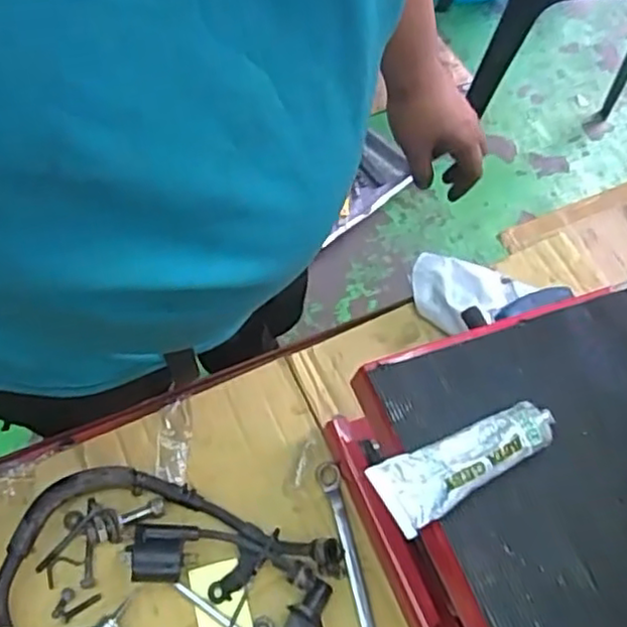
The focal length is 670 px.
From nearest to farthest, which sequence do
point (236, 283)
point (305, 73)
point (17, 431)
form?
1. point (305, 73)
2. point (236, 283)
3. point (17, 431)

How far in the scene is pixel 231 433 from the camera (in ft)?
2.003

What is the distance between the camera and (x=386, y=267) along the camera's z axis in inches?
60.99

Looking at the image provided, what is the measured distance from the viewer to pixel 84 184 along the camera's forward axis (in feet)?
0.747

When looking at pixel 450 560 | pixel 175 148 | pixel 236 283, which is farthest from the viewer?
pixel 450 560

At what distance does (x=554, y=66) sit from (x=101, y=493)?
1847 millimetres

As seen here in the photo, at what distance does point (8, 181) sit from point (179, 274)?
0.095 m

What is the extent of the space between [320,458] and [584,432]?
0.219 metres

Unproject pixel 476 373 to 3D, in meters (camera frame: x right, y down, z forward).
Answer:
(0.114, 0.042, 0.505)

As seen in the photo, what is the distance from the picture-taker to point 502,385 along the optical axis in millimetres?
504

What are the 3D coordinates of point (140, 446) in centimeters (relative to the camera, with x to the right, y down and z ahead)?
(-15.6, 11.8, 59.0)

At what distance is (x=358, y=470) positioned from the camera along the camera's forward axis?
58.5cm

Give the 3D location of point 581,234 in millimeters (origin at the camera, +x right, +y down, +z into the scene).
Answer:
(286, -88, 770)

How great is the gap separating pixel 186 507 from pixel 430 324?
0.962 ft

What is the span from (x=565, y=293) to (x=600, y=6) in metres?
1.827

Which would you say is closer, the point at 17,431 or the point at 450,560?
the point at 450,560

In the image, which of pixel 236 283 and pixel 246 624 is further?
pixel 246 624

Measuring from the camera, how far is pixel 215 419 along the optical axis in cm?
61.1

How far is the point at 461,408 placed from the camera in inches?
19.06

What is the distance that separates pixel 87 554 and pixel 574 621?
1.163ft

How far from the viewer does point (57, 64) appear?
7.50 inches

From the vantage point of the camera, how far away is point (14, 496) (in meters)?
0.555

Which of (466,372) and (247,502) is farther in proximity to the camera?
(247,502)
